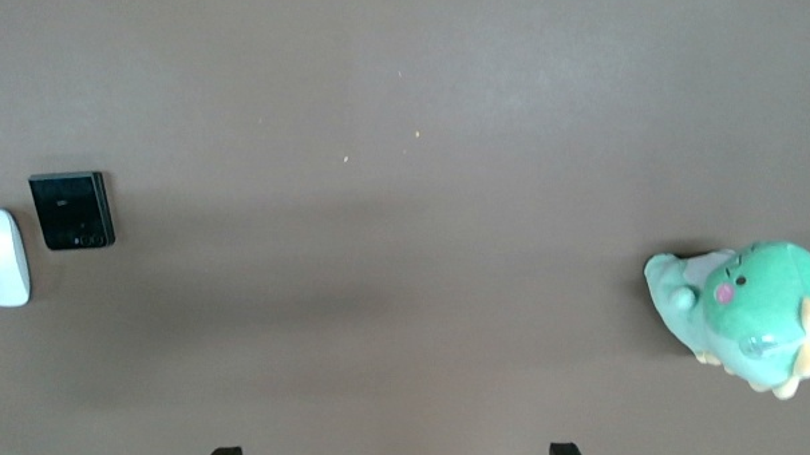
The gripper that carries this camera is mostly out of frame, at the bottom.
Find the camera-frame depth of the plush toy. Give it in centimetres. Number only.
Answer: 42.4
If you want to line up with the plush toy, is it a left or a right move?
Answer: right
